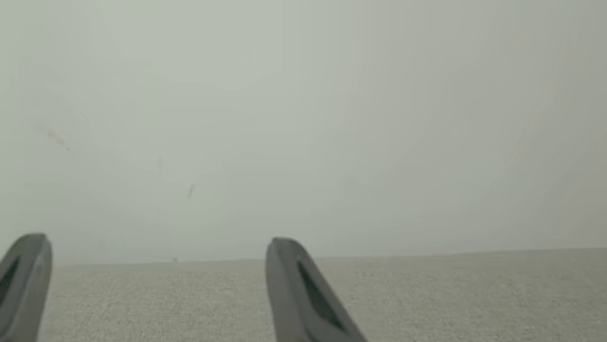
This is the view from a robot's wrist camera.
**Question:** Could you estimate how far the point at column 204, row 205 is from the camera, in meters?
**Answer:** 0.627 meters

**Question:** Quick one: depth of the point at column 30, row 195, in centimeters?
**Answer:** 60.8 centimeters

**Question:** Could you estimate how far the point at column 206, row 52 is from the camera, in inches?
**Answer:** 22.4 inches

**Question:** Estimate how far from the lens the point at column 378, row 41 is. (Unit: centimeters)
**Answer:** 57.8 centimeters

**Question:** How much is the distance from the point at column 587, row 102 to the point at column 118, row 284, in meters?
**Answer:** 0.481 meters

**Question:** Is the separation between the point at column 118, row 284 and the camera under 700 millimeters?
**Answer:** yep

